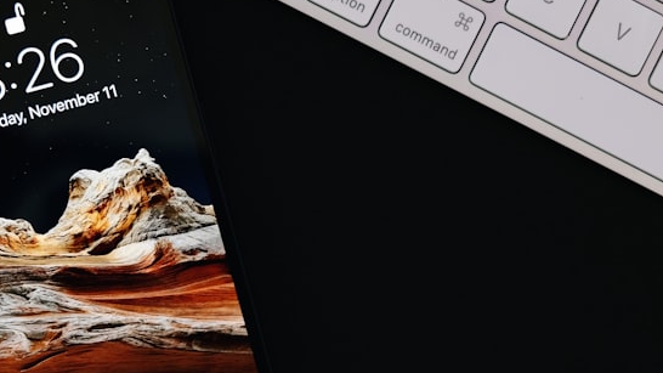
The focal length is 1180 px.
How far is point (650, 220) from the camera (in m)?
0.28
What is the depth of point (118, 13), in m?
0.28
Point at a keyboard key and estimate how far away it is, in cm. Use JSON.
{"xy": [652, 137], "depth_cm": 27.1}
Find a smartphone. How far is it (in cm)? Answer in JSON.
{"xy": [78, 264], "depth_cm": 27.3}
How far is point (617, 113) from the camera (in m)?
0.27
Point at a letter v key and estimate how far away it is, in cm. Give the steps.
Position in the image: (621, 32)
Edges: (595, 9), (646, 56)
Apparent size = √((646 − 595)² + (56 − 9)²) = 69 px
True size ≈ 1.6 cm
Distance = focal length × true size ÷ apparent size = 1180 × 1.6 ÷ 69 = 27.4 cm
